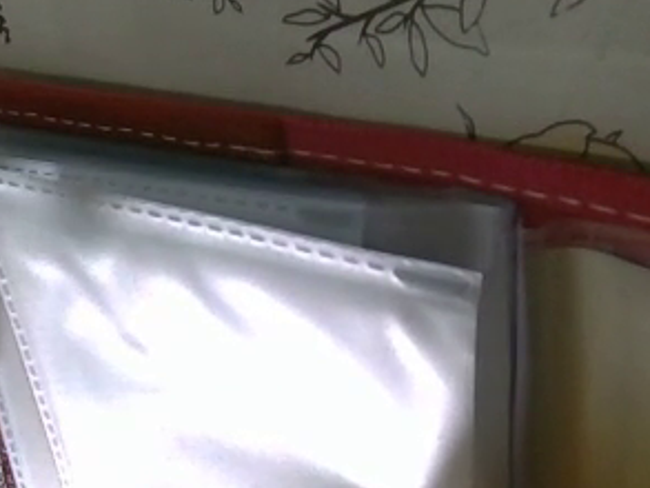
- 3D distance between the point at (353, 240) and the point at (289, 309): 1.1 centimetres.
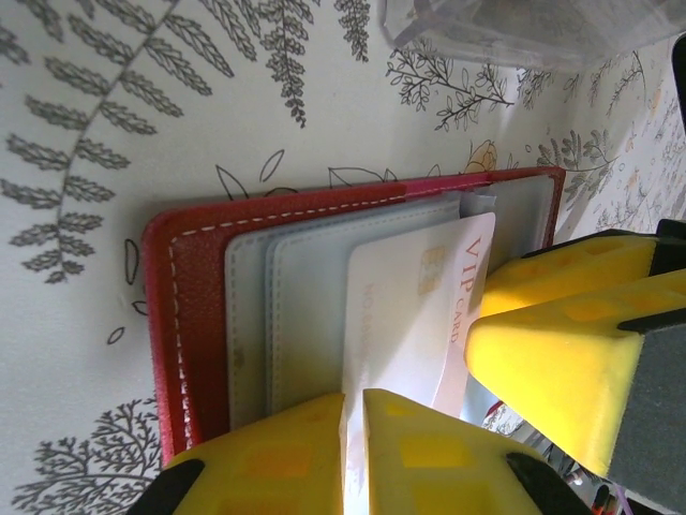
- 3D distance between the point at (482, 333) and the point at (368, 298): 3.9 centimetres.
